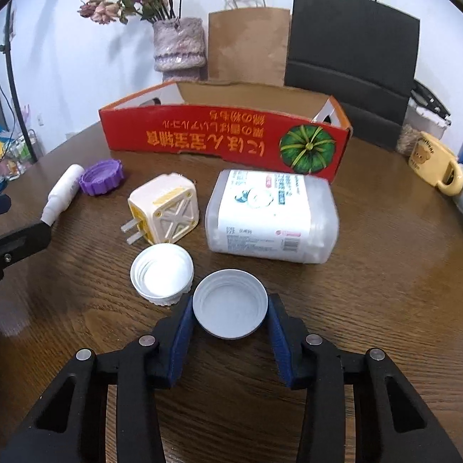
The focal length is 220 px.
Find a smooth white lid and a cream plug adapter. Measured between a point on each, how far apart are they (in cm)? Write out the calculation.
Smooth white lid: pixel (230, 308), depth: about 11.3 cm
Cream plug adapter: pixel (166, 211), depth: about 14.0 cm
Offset across the image: about 7.0 cm
Depth offset = 14.0 - 11.3 = 2.7 cm
Straight-line distance = sqrt(offset across the image^2 + depth offset^2) = sqrt(7.0^2 + 2.7^2) = 7.5 cm
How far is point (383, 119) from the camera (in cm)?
29.9
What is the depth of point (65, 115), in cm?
76.9
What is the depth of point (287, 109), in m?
0.357
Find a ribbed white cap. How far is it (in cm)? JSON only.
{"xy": [161, 274], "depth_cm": 12.8}
